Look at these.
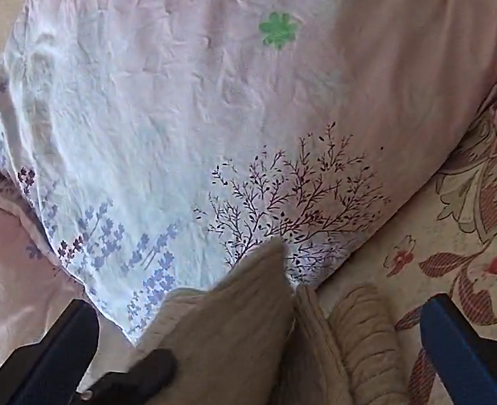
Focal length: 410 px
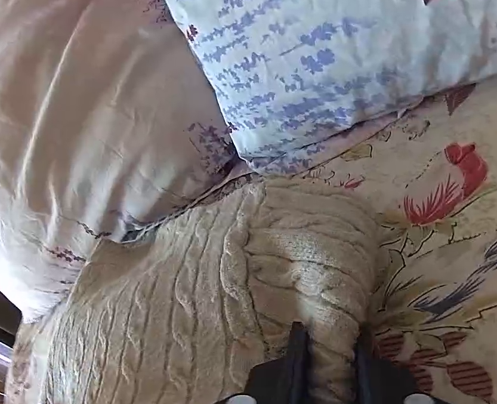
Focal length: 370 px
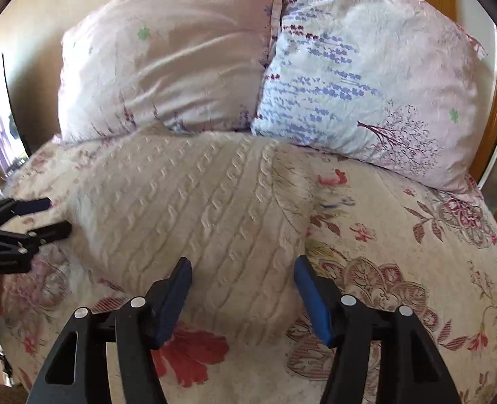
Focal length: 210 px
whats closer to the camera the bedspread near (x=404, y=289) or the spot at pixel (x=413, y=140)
The bedspread near (x=404, y=289)
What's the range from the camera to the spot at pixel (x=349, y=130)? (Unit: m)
0.248 metres
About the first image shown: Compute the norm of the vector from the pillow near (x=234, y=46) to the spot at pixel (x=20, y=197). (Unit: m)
0.307 metres
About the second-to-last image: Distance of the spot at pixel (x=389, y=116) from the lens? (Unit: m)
0.195 metres
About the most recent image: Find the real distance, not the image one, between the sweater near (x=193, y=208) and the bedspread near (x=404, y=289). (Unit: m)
0.198 metres
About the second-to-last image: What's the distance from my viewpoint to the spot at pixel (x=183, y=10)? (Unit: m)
0.200 metres
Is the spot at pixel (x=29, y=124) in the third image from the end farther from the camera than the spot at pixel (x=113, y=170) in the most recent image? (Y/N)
Y
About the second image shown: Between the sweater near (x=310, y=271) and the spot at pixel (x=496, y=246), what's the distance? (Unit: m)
0.071 metres
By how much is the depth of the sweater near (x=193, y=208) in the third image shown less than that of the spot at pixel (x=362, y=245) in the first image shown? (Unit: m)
0.128 metres
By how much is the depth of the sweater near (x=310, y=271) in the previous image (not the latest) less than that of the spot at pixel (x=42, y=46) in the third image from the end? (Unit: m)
0.189 metres
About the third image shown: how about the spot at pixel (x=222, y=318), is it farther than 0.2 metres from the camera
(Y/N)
N
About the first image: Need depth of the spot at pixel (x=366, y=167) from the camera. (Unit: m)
0.225 metres
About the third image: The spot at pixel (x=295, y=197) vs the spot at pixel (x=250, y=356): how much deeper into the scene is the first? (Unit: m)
0.053 metres
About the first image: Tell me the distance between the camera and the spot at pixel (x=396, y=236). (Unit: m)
0.249 metres
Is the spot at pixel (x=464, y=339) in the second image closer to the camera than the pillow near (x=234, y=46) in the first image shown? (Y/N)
Y
